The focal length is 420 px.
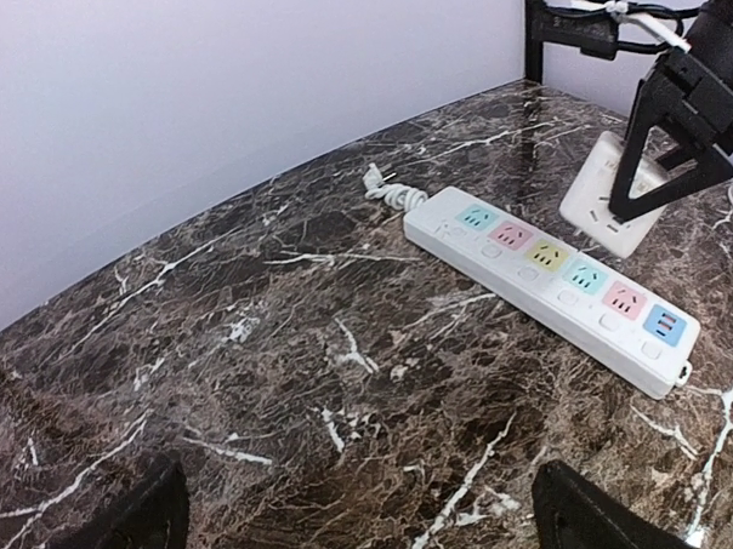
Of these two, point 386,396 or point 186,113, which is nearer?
point 386,396

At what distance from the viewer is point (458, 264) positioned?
1.279 ft

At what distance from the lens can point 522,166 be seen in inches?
20.33

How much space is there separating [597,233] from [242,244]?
386 millimetres

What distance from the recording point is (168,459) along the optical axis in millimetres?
294

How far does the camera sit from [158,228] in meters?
0.55

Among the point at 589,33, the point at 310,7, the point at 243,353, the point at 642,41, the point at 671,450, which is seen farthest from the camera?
the point at 642,41

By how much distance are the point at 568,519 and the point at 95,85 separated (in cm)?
57.8

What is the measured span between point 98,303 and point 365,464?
389mm

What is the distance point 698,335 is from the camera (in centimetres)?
29.5

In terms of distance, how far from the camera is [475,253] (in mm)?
369

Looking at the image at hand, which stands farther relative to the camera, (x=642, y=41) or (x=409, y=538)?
(x=642, y=41)

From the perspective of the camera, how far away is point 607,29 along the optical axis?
18.3 cm

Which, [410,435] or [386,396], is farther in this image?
[386,396]

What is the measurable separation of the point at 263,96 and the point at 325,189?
16.7 centimetres

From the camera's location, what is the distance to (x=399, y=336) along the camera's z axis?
355 millimetres

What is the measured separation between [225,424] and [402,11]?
0.63 metres

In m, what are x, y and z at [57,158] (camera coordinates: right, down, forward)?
(-0.396, -0.150, 0.419)

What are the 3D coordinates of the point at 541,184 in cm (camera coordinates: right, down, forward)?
(21.9, -11.2, 48.2)

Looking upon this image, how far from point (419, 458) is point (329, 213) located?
0.31 meters

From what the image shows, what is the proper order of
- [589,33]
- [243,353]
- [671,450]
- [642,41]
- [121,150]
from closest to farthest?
[589,33]
[671,450]
[243,353]
[121,150]
[642,41]

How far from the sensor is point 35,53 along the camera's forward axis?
33.5 cm

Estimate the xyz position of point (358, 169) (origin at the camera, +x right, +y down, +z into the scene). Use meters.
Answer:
(-0.011, -0.146, 0.565)
